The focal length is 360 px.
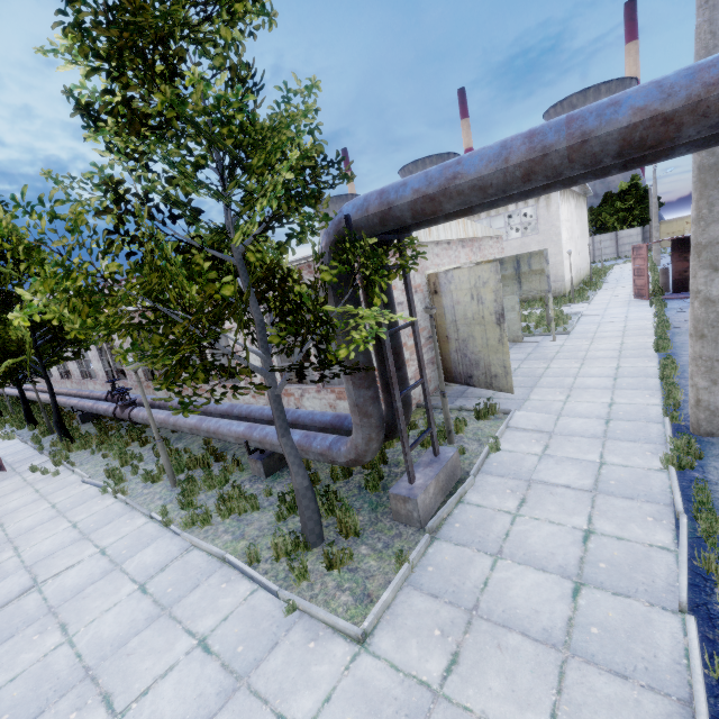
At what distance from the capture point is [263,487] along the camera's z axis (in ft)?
27.8

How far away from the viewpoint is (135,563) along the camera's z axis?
21.8 ft

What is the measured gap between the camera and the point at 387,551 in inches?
225

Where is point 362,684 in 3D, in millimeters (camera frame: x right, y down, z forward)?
(30, 3527, 3898)

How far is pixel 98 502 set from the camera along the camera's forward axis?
940cm

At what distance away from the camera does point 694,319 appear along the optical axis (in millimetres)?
6613

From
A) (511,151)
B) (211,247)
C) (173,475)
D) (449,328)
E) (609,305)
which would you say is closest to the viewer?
(511,151)

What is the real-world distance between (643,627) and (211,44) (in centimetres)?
933

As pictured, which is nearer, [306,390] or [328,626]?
[328,626]

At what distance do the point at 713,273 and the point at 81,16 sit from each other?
378 inches

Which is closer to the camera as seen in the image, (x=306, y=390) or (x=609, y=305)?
(x=306, y=390)

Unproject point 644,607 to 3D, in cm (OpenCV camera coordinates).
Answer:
(324, 282, 409)

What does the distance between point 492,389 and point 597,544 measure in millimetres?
6399

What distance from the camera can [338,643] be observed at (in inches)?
173

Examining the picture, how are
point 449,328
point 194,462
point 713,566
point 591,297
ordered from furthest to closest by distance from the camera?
point 591,297, point 449,328, point 194,462, point 713,566

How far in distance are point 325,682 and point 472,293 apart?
9.55 metres

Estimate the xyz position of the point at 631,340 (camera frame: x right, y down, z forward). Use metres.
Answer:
(10.28, -0.70, 13.57)

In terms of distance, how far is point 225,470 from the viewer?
9.33 metres

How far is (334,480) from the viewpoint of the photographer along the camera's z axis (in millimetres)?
7969

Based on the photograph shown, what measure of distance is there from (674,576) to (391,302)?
544 cm

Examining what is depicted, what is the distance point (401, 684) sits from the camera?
382 cm

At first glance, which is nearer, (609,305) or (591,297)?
(609,305)

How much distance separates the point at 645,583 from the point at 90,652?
7.36 meters
